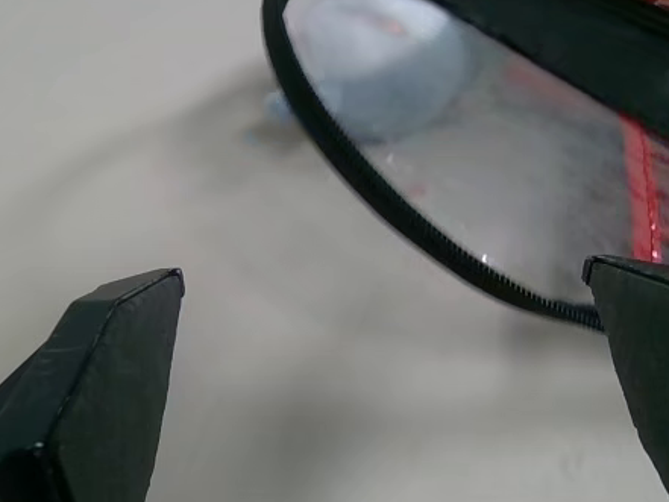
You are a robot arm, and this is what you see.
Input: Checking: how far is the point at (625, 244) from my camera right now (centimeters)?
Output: 20.9cm
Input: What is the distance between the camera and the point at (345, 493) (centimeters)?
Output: 15.7cm
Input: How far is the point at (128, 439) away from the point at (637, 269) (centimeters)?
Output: 7.6cm
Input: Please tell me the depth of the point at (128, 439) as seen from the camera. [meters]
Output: 0.077m
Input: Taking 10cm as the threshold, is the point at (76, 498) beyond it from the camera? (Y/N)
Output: N
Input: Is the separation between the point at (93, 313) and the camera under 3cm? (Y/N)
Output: N
